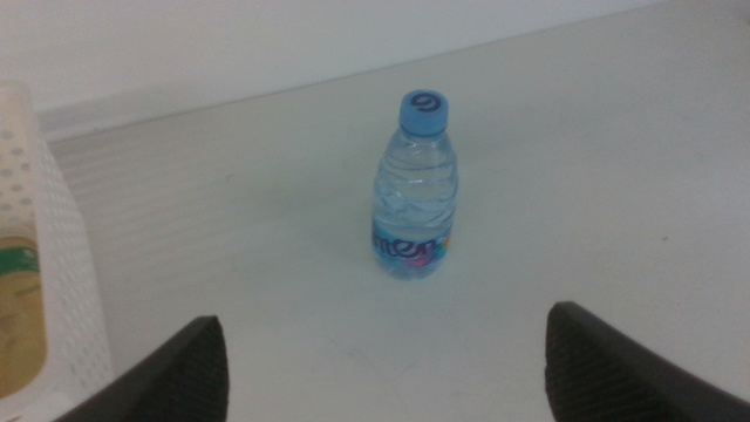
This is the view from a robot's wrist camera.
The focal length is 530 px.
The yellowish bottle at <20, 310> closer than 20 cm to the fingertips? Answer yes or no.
no

